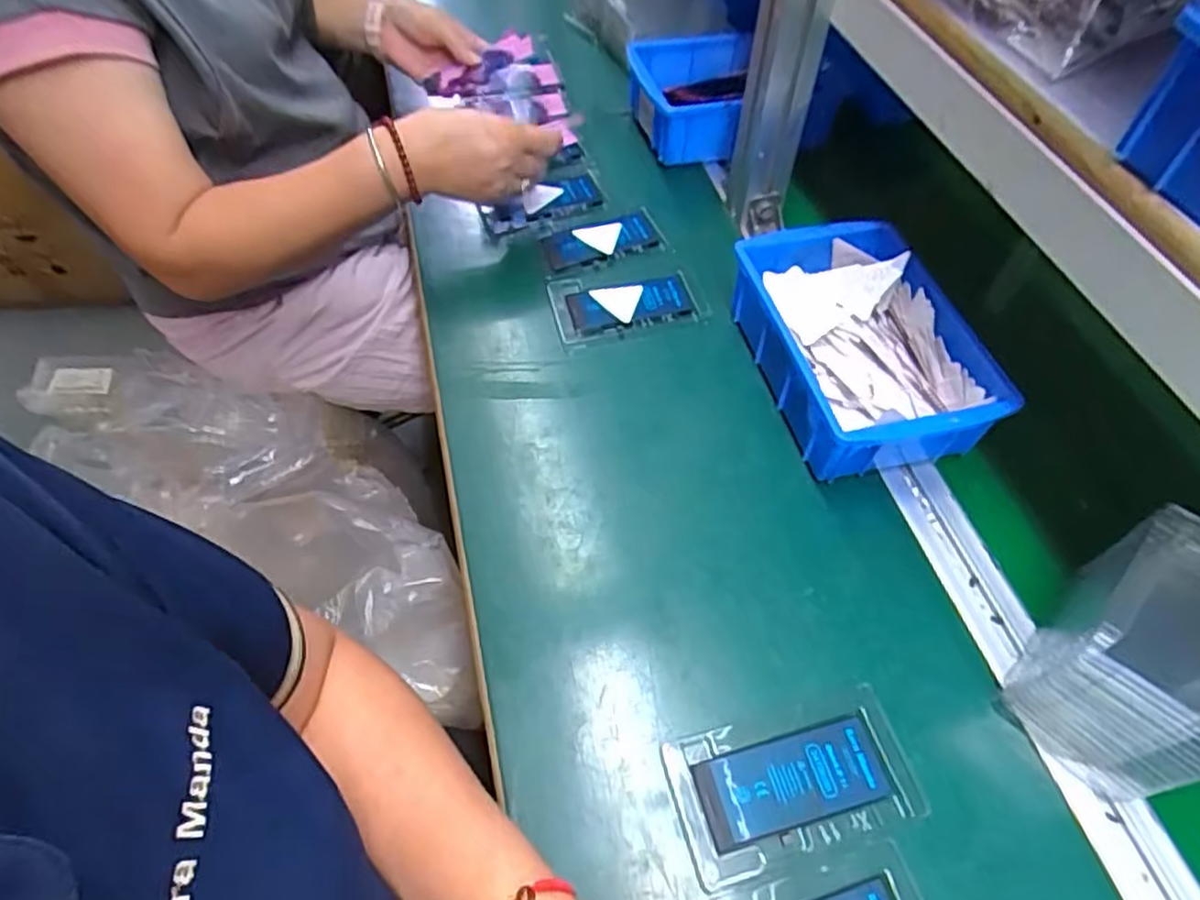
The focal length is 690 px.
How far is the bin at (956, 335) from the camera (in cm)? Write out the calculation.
Edges: (810, 225), (929, 460)
True size ≈ 19.9 cm
Size in the image = sqrt((929 - 810)^2 + (460 - 225)^2) = 263 px
Depth = focal length * true size / size in the image = 690 * 19.9 / 263 = 52.2 cm
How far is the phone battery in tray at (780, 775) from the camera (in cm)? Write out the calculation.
Edges: (703, 812), (881, 752)
True size ≈ 10.2 cm
Size in the image = sqrt((881 - 703)^2 + (812 - 752)^2) = 188 px
Depth = focal length * true size / size in the image = 690 * 10.2 / 188 = 37.4 cm
